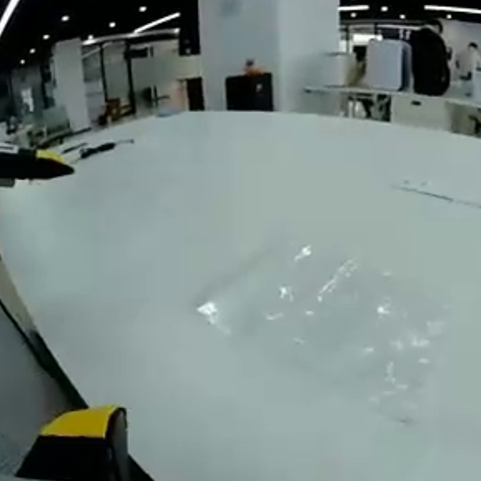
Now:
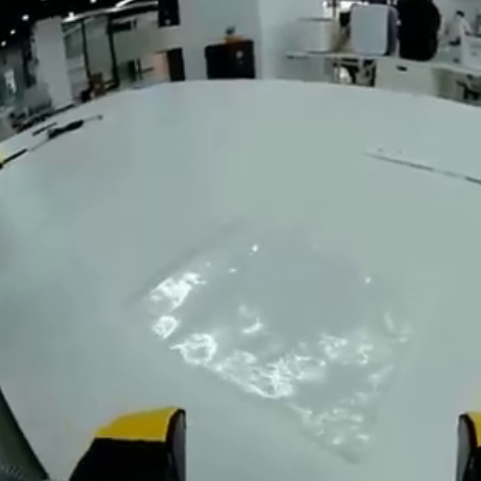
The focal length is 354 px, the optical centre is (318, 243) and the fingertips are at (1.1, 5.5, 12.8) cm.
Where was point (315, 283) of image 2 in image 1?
[357, 292]
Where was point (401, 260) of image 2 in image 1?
[431, 274]
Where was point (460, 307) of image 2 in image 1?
out of view
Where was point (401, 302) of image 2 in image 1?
[433, 307]
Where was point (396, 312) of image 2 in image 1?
[430, 315]
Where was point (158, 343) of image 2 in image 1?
[222, 340]
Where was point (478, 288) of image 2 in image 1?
out of view
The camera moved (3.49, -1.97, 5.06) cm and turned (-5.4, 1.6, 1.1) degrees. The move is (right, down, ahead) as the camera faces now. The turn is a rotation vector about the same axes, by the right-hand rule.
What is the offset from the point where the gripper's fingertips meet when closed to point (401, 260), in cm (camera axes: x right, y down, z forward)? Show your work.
Match in image 1: (431, 274)
Lens distortion: too large to triangulate
Depth by eye ~ 34.4 cm
Right of the camera ~ 8.3 cm
Down from the camera ~ 1.7 cm
From the fingertips = (right, down, depth) - fingertips = (8.3, 1.7, 34.4) - (1.1, 5.5, 12.8) = (7.2, -3.8, 21.6) cm
If I closed now, would that point be between the fingertips? no
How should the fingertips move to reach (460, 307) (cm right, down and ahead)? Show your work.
Match in image 1: out of view, so can't triangulate
Depth by eye ~ 28.8 cm
Right of the camera ~ 12.4 cm
Down from the camera ~ 5.6 cm
From the fingertips = (right, down, depth) - fingertips = (12.4, 5.6, 28.8) - (1.1, 5.5, 12.8) = (11.3, 0.1, 16.0) cm
If I closed now, would that point be between the fingertips? no
